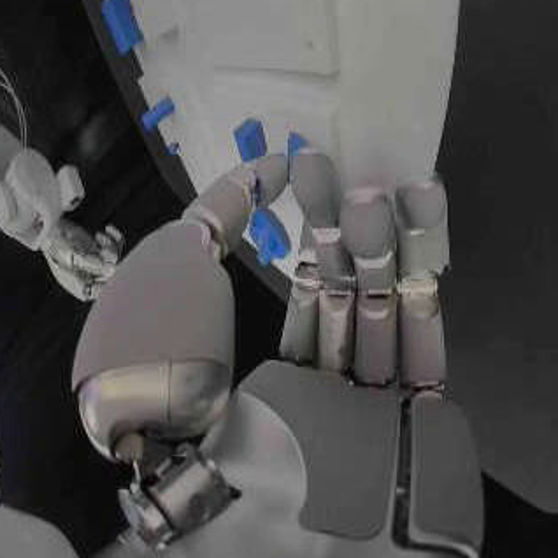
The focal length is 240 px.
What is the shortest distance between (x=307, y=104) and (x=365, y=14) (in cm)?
5.1

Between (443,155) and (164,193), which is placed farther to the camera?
(164,193)

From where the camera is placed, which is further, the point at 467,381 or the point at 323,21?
the point at 467,381

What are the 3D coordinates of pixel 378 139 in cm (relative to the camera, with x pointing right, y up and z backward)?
(5.0, 5.4, -10.4)

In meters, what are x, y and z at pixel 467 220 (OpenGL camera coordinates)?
(0.097, 0.020, -0.098)

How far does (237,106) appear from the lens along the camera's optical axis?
0.15 metres

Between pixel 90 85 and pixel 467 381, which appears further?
pixel 90 85

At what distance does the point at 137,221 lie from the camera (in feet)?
3.50

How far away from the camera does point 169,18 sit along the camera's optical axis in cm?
13.9

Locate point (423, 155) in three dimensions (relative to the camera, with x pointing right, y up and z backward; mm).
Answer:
(68, 44, -93)

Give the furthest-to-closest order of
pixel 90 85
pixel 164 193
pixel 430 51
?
pixel 164 193 → pixel 90 85 → pixel 430 51

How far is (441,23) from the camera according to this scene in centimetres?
5.2

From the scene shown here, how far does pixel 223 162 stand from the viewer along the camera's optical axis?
9.60 inches

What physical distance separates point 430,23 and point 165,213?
1177 mm

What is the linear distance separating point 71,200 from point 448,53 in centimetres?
43.2

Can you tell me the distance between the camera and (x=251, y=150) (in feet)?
0.49

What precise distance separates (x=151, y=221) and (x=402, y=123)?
117.5cm

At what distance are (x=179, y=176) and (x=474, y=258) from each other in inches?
21.26

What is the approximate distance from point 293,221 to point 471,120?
6.42 inches

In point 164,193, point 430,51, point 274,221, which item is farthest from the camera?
point 164,193

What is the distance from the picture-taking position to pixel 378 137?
104 millimetres

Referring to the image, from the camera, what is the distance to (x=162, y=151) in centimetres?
48.6

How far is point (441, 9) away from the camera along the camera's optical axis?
0.05m
